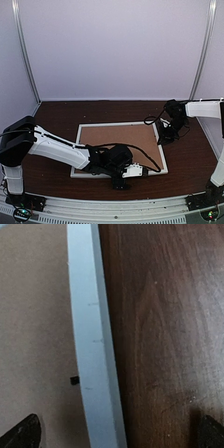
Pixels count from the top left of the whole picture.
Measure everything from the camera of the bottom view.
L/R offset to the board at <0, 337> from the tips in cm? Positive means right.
-9.1

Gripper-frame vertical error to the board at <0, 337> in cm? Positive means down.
-2.4

